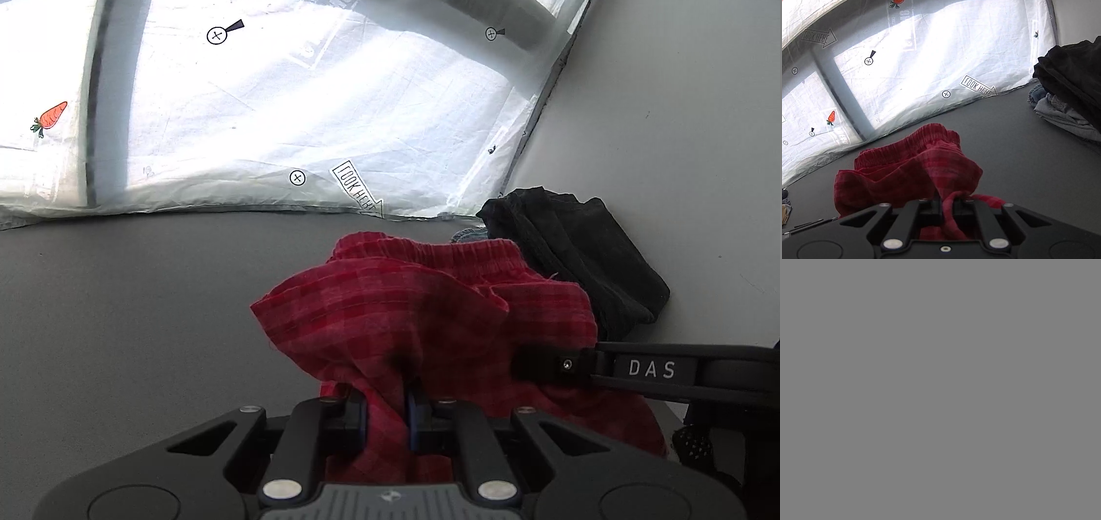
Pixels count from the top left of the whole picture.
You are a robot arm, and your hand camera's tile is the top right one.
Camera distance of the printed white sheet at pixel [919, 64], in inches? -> I'd say 22.1 inches.
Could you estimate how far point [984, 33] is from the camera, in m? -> It's about 0.530 metres away.
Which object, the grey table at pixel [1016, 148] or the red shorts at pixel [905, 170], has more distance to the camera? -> Looks like the grey table.
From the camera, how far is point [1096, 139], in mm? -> Around 286 millimetres.
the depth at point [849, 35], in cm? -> The camera is 45.5 centimetres from point [849, 35].
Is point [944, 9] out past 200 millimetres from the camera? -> yes
